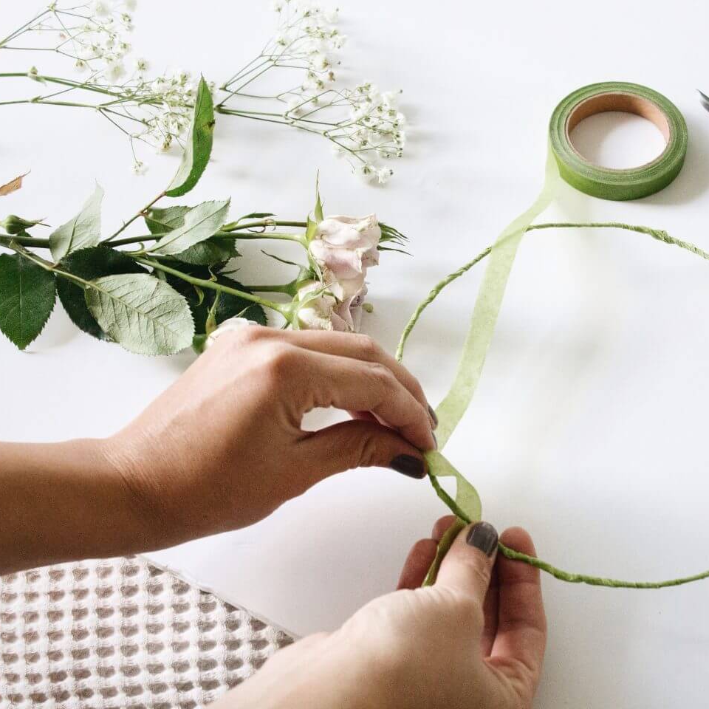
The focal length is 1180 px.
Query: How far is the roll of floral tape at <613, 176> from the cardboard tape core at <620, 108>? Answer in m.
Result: I'd say 0.06 meters.
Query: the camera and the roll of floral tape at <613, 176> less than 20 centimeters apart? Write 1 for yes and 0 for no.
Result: 0
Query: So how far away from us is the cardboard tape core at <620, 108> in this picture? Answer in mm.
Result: Approximately 646 millimeters.
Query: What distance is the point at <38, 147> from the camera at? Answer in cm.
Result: Close to 64 centimeters.
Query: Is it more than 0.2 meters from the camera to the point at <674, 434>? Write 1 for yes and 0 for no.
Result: 1
